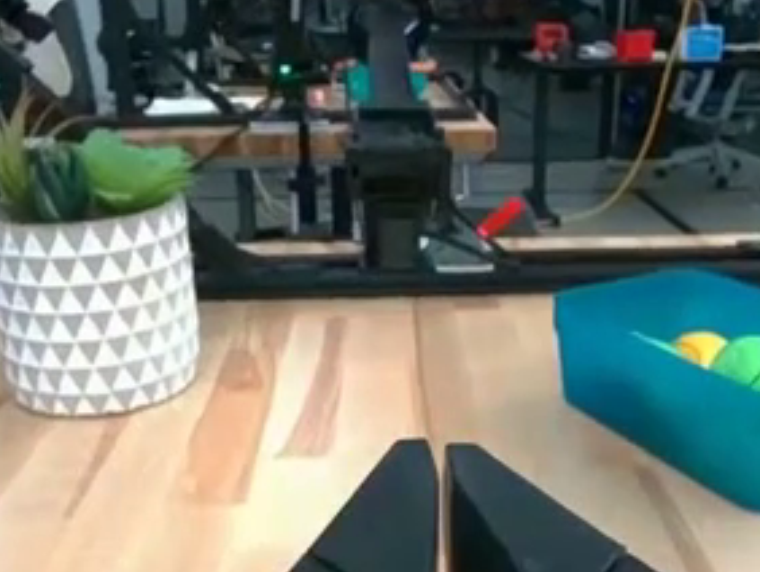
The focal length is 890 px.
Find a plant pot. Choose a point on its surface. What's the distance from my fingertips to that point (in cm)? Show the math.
Where the fingertips would meet: pixel (461, 479), depth ≈ 10.9 cm
Plant pot: pixel (95, 317), depth ≈ 52.9 cm
Ahead = object depth − fingertip depth = 52.9 − 10.9 = 42.0 cm
Right of the fingertips ≈ -17.9 cm
Down from the fingertips ≈ -2.6 cm
Straight-line distance = √(ahead² + right² + down²) = √(42.0² + (-17.9)² + (-2.6)²) = 45.7 cm
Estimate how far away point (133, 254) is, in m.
0.529
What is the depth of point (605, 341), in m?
0.503
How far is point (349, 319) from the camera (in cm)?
71.3
